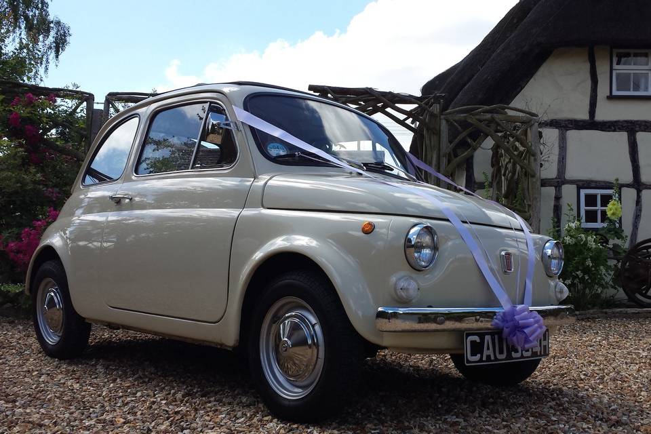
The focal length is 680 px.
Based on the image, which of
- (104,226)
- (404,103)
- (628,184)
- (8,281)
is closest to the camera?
(104,226)

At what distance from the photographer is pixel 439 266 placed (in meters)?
3.14

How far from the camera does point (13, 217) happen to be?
8.08m

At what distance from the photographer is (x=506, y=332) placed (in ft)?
10.6

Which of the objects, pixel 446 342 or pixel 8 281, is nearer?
pixel 446 342

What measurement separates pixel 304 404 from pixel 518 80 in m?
9.78

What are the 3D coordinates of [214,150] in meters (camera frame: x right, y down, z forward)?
(-0.66, -0.40, 4.07)

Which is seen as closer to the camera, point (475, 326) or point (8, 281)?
point (475, 326)

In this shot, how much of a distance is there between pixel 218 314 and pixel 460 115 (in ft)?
22.3

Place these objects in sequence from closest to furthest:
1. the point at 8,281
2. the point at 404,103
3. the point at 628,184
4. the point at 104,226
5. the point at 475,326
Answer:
the point at 475,326 → the point at 104,226 → the point at 8,281 → the point at 404,103 → the point at 628,184

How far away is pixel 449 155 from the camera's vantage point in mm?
10914

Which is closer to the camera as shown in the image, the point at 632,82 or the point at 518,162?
the point at 518,162

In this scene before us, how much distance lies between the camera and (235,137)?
3924mm

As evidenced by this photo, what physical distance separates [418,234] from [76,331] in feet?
9.77

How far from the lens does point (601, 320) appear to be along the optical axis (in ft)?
27.1

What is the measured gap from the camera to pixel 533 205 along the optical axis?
9.76m

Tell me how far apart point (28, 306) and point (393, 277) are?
5.39 metres

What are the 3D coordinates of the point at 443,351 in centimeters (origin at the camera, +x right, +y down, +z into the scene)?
(55, 63, 317)

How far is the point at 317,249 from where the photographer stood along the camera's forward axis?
3152 millimetres

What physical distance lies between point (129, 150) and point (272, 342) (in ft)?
6.81

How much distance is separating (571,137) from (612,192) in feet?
3.73

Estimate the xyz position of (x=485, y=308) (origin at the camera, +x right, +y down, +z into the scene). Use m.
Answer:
(0.76, 0.43, 3.25)

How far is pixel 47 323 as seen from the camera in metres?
5.19
